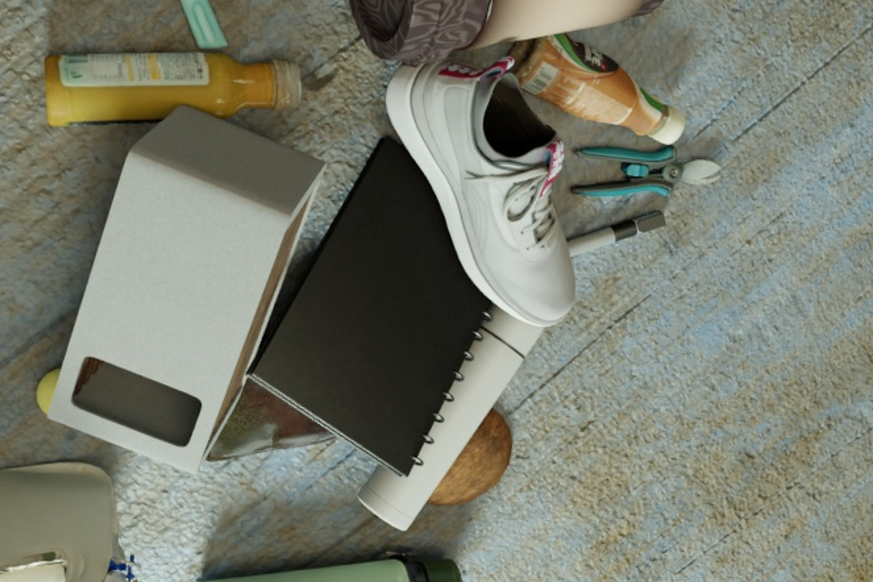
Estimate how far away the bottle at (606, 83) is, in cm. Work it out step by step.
Edges: (512, 48), (683, 133)
True size across the view ≈ 16.5 cm
Size in pixels = √((683 − 512)² + (133 − 48)²) = 191 px
Focal length ≈ 1210 px
Distance = focal length × true size / size in pixels = 1210 × 16.5 / 191 = 104.5 cm
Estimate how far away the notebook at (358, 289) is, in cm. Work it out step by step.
Edges: (410, 155), (274, 394)
True size across the view ≈ 22.7 cm
Size in pixels = √((410 − 274)² + (394 − 155)²) = 275 px
Distance = focal length × true size / size in pixels = 1210 × 22.7 / 275 = 99.9 cm
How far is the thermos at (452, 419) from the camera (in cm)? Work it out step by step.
Edges: (520, 322), (378, 517)
True size across the view ≈ 21.2 cm
Size in pixels = √((520 − 378)² + (517 − 322)²) = 241 px
Distance = focal length × true size / size in pixels = 1210 × 21.2 / 241 = 106.4 cm
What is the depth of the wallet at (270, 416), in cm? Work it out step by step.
Edges: (215, 439), (334, 439)
True size across the view ≈ 9.9 cm
Size in pixels = 334 − 215 = 119 px
Distance = focal length × true size / size in pixels = 1210 × 9.9 / 119 = 100.7 cm
